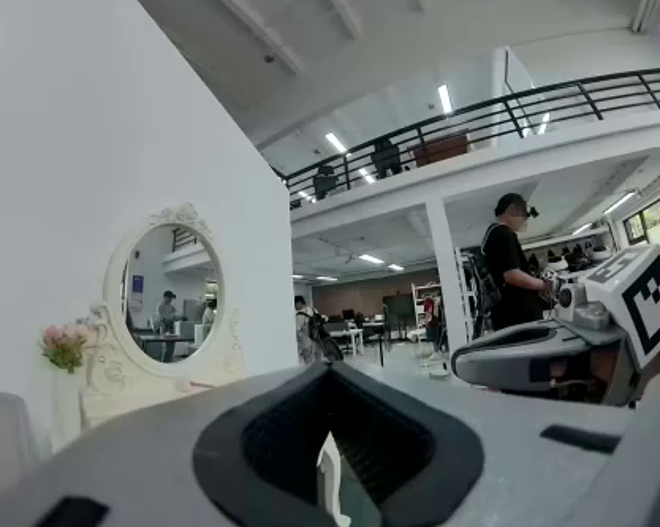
Operator: What's the depth of the surface at (301,72) in this frame?
(A) 147in
(B) 71in
(C) 308in
(D) 34in
Robot: A
Operator: What's the depth of the surface at (119,128) in this frame?
(A) 16in
(B) 27in
(C) 47in
(D) 79in
Robot: B
Operator: What's the depth of the surface at (193,155) in this frame?
(A) 24in
(B) 41in
Robot: B
Operator: What's the depth of the surface at (197,127) in this frame?
(A) 42in
(B) 26in
Robot: A
